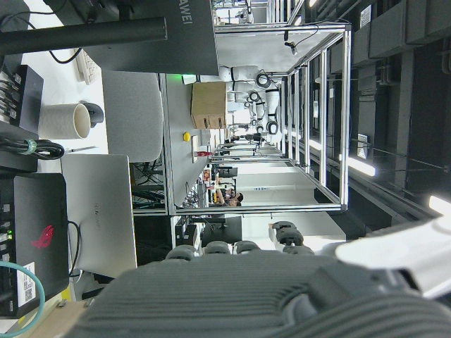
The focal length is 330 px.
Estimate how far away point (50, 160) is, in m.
0.795
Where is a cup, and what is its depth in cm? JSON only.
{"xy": [61, 121], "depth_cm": 75.4}
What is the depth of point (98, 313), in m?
0.089
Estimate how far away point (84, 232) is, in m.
0.881
